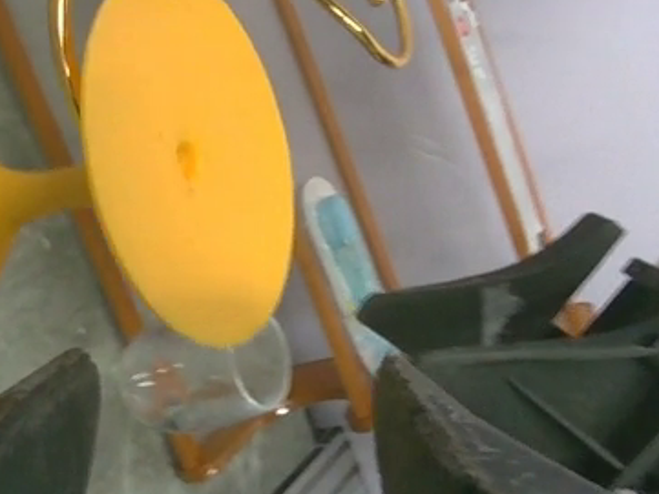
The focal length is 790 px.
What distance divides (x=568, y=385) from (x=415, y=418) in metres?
0.171

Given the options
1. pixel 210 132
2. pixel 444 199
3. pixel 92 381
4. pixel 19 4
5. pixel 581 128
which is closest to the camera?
pixel 92 381

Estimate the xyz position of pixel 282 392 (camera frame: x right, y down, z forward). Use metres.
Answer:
(-0.027, 0.082, 0.439)

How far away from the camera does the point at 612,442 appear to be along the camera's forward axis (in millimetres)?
267

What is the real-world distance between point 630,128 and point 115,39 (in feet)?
2.063

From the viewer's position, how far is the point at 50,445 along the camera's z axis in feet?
0.363

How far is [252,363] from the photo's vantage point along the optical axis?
44.0 centimetres

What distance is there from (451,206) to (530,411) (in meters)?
0.503

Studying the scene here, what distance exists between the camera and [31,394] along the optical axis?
0.363 ft

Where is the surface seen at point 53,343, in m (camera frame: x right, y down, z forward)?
(-0.192, 0.067, 0.532)

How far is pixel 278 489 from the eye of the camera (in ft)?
2.389

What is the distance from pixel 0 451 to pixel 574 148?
2.209 ft

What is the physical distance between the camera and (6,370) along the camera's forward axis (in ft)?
1.610

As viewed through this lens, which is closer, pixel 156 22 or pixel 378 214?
pixel 156 22

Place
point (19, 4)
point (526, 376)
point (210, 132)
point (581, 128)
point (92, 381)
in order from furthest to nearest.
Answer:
point (581, 128), point (19, 4), point (526, 376), point (210, 132), point (92, 381)

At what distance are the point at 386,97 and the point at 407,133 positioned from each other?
1.59 inches

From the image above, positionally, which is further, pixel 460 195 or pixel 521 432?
pixel 460 195

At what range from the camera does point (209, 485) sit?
637 millimetres

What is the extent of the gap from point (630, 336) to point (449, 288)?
3.47 inches

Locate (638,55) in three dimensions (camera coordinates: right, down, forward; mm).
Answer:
(253, -157, 674)

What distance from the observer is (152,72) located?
0.468 ft

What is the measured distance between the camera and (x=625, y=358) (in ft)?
0.866

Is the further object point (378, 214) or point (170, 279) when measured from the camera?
point (378, 214)
